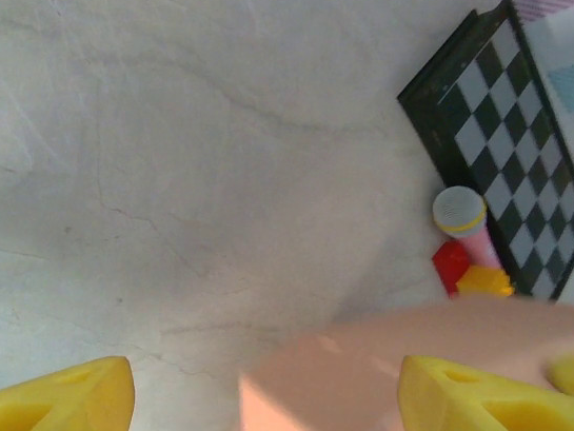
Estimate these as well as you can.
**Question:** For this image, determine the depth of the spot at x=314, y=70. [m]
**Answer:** 0.377

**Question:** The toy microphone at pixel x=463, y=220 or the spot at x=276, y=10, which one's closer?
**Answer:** spot at x=276, y=10

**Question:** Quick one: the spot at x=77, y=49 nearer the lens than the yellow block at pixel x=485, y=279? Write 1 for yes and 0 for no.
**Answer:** 1

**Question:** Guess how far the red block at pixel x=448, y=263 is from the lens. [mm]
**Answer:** 464

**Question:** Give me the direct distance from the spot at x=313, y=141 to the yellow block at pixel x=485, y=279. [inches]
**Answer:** 9.6

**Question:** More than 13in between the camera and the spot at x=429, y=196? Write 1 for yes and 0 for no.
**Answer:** 1

